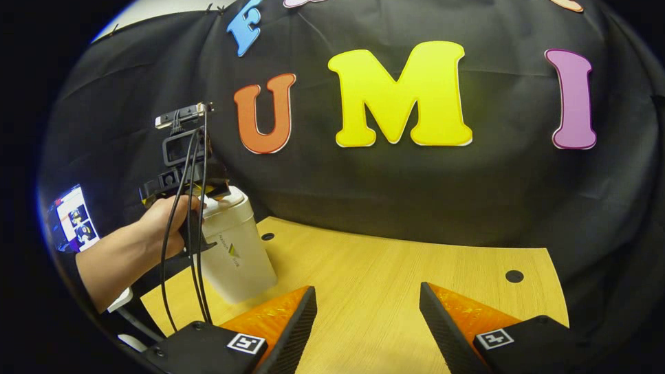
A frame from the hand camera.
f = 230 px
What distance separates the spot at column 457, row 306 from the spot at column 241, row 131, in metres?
0.856 metres

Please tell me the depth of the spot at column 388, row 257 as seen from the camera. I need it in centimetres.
59.8 centimetres

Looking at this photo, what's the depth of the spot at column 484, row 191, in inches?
18.1 inches

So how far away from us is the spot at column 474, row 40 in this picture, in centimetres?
32.9 centimetres

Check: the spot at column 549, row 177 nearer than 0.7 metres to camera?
yes

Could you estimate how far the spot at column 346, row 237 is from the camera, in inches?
28.8 inches

